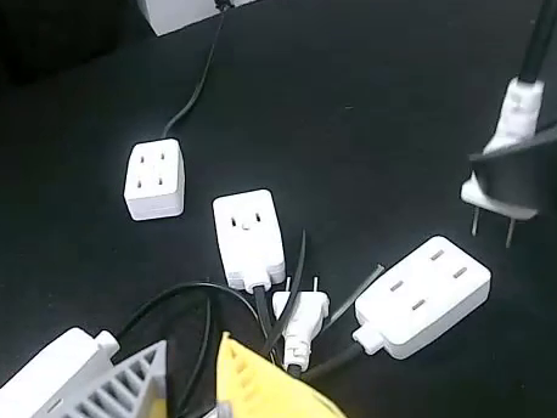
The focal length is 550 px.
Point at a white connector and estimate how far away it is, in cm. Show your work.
Pixel: (245, 216)
Edges: (218, 248), (280, 237)
Size in the image = √((280 − 218)² + (248 − 237)²) = 63 px
Actual size ≈ 2.9 cm
Depth = focal length × actual size / size in the image = 550 × 2.9 / 63 = 25.3 cm
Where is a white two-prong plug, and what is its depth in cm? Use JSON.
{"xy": [521, 109], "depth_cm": 16.4}
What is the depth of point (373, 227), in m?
0.275
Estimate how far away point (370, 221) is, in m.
0.278
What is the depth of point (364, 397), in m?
0.222
